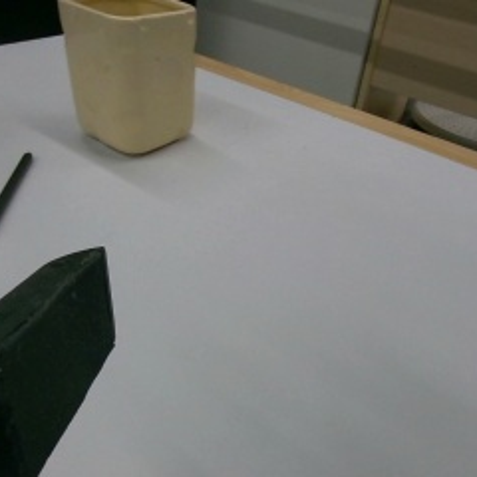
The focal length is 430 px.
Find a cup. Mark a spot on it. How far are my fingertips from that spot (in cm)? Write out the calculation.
Where the fingertips would meet: pixel (299, 263), depth: about 11.2 cm
Cup: pixel (130, 36), depth: about 29.9 cm
Forward = object depth - fingertip depth = 29.9 - 11.2 = 18.7 cm
Right of the fingertips: about -10.3 cm
Down from the fingertips: about -14.6 cm
Total distance = sqrt(forward^2 + right^2 + down^2) = sqrt(18.7^2 + (-10.3)^2 + (-14.6)^2) = 25.9 cm
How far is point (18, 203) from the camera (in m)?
0.30
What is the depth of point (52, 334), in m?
0.07
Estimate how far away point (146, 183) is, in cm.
33.3
